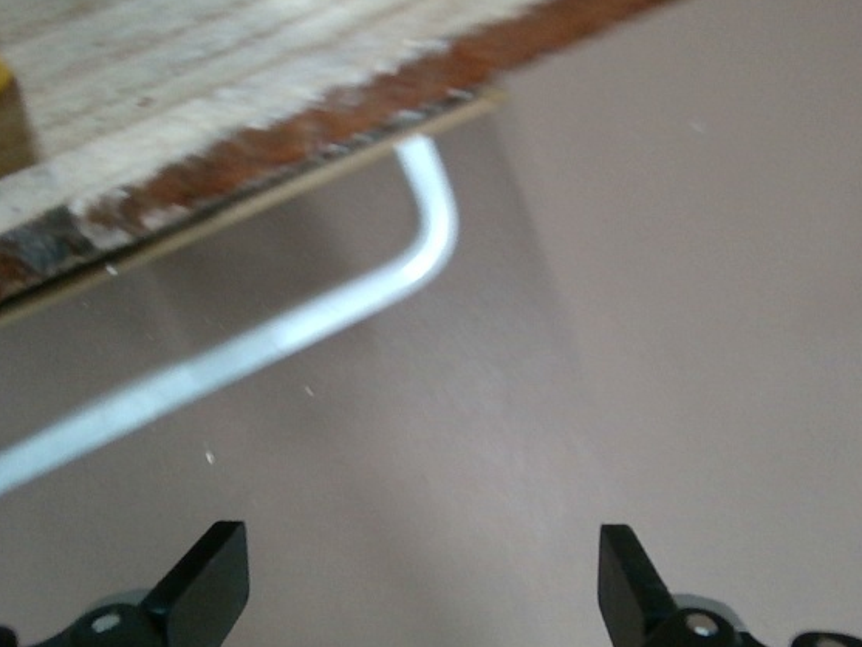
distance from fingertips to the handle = 16.1 cm
